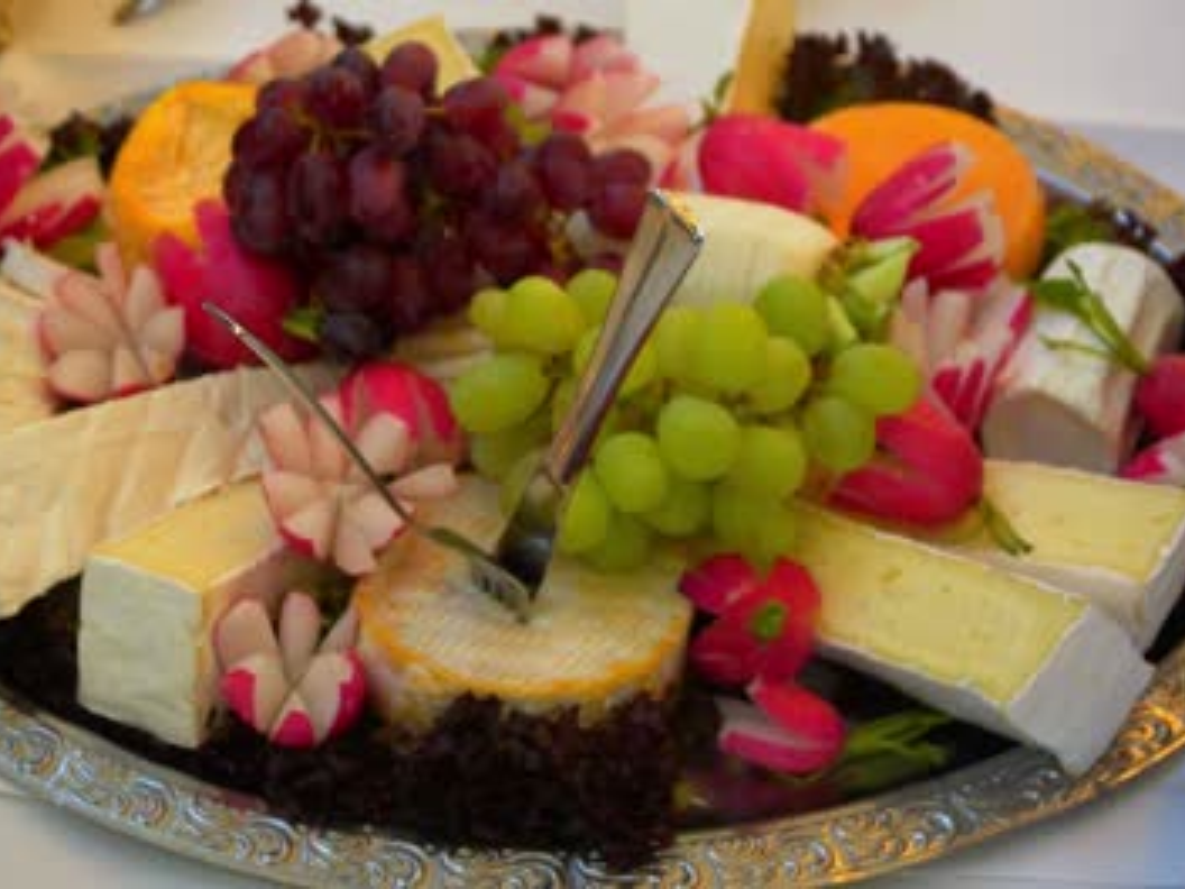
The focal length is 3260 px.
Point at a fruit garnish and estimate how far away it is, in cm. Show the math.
Location: (412, 193)
Opposite edges: (227, 186), (641, 203)
Apparent span = √((641 − 227)² + (203 − 186)²) = 414 px
Actual span ≈ 12.4 cm
Distance = focal length × actual span / apparent span = 3260 × 12.4 / 414 = 97.6 cm
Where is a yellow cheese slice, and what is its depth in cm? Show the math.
Location: (971, 638)
Opposite edges: (789, 550), (1126, 712)
Apparent span = √((1126 − 789)² + (712 − 550)²) = 374 px
Actual span ≈ 10.5 cm
Distance = focal length × actual span / apparent span = 3260 × 10.5 / 374 = 91.5 cm
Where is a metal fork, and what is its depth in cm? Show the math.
Location: (600, 378)
Opposite edges: (513, 570), (681, 207)
Apparent span = √((681 − 513)² + (570 − 207)²) = 400 px
Actual span ≈ 10.7 cm
Distance = focal length × actual span / apparent span = 3260 × 10.7 / 400 = 87.2 cm
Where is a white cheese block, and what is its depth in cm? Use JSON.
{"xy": [75, 486], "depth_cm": 95.3}
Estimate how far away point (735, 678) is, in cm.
93.0
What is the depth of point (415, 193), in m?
0.972
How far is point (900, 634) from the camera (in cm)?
92.1
